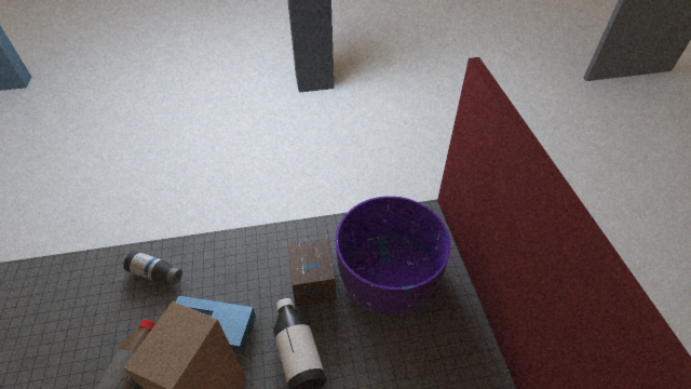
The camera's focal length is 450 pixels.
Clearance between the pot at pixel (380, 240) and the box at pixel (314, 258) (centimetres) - 1.0 centimetres
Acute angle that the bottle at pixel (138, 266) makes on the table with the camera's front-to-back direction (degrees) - 69 deg
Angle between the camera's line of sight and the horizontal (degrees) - 48 deg
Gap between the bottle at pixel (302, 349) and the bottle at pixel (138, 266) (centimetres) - 21.2 centimetres
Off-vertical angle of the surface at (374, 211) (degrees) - 2 deg
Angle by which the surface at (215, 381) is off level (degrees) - 90 deg
